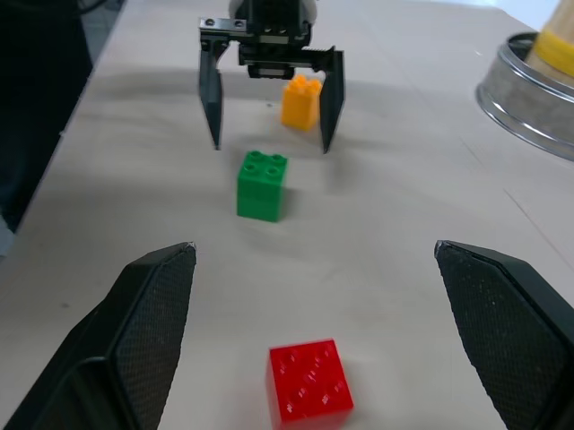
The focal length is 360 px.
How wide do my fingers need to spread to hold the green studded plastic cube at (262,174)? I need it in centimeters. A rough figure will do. around 3 cm
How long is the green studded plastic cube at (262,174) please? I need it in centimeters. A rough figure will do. around 4 cm
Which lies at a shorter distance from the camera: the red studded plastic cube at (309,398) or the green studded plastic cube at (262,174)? the red studded plastic cube
